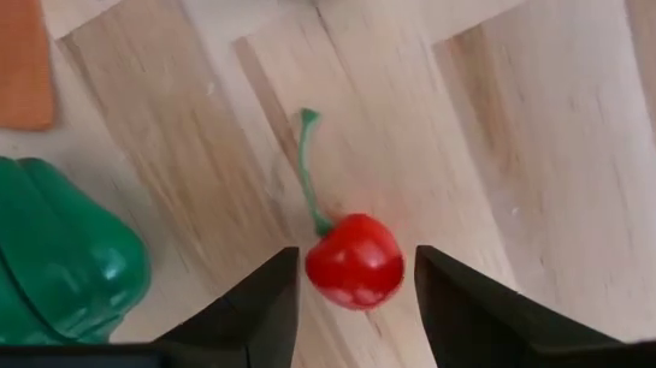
the depth at the green pepper near (30,255), in cm? Answer in JSON.
=> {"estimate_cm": 8.6}
Is the surface at (7,45) less than 20 cm from the camera? Answer in JSON.
=> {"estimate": true}
How far into the scene is the small red cherry near (353,261), counting from the camera, in cm? Answer in JSON.
=> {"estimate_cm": 10.4}
